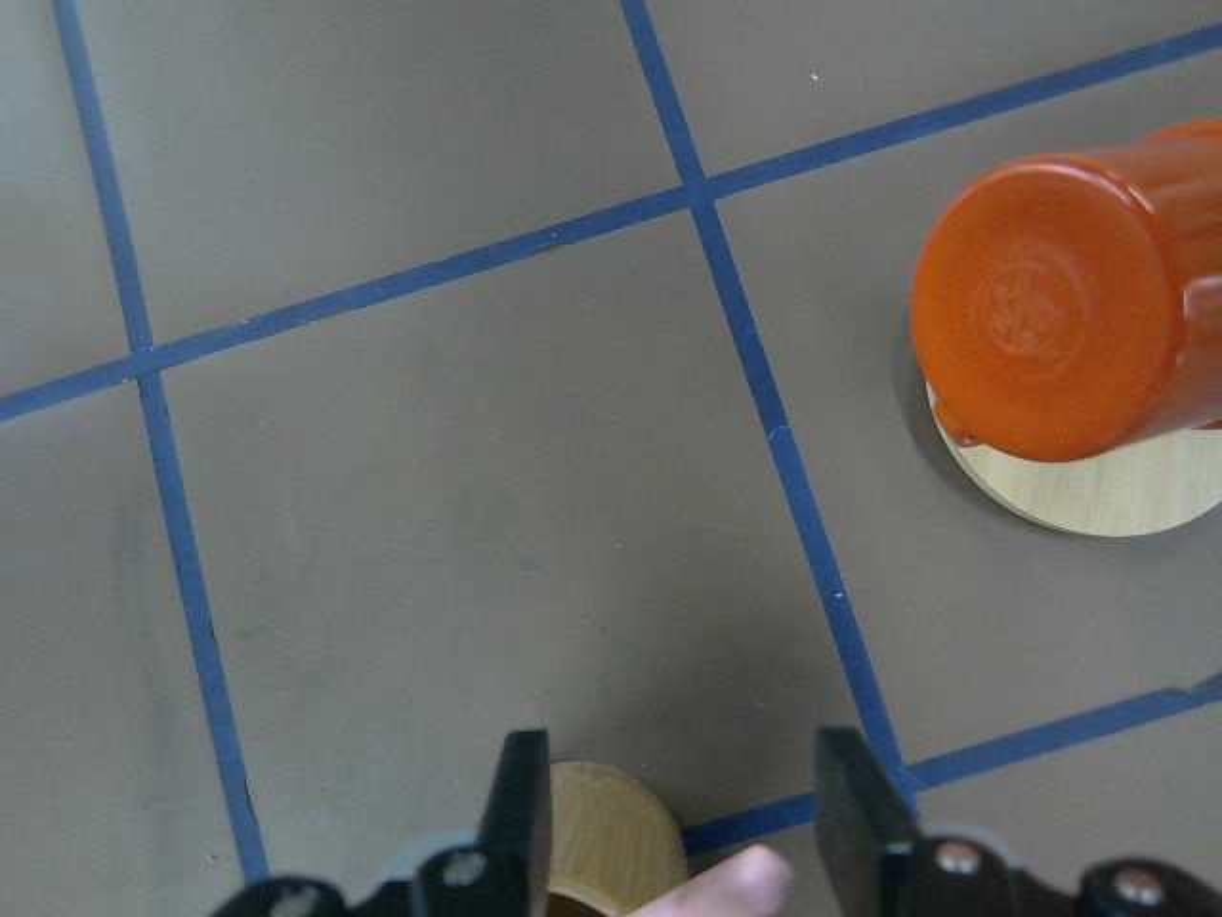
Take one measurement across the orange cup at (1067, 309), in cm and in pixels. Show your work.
Actual span ≈ 6.3 cm
Opposite edges: (1067, 153), (1067, 459)
Span in pixels = 459 − 153 = 306 px
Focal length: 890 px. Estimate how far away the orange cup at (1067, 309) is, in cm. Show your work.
Distance from the camera = focal length × actual span ÷ span in pixels = 890 × 6.3 ÷ 306 = 18.3 cm
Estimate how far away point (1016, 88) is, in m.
0.357
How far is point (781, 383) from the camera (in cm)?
34.7
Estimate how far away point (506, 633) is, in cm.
34.0
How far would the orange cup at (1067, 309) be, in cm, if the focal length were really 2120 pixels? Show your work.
Distance from the camera = focal length × actual span ÷ span in pixels = 2120 × 6.3 ÷ 306 = 43.6 cm
